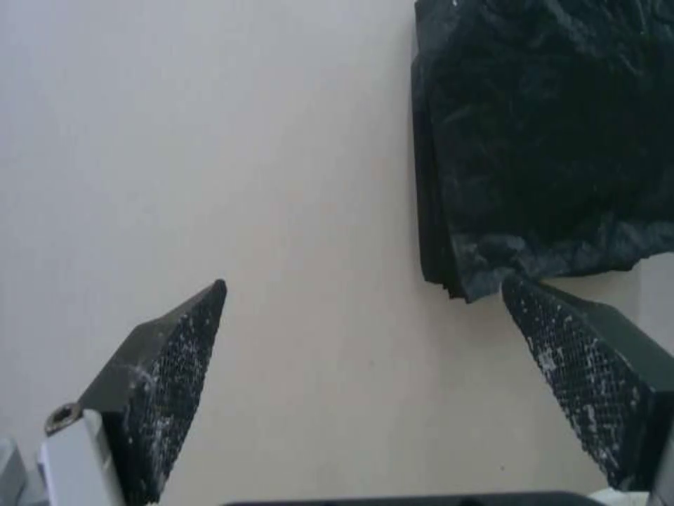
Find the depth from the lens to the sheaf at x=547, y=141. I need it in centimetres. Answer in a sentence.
Along the camera's viewing axis, the sheaf at x=547, y=141 is 40.0 centimeters out.
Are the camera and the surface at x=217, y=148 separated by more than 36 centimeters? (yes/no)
yes
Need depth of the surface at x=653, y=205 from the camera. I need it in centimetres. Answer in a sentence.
The surface at x=653, y=205 has a depth from the camera of 39.6 centimeters.
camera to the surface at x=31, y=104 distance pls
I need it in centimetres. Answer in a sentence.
The surface at x=31, y=104 sits 46.5 centimeters from the camera.
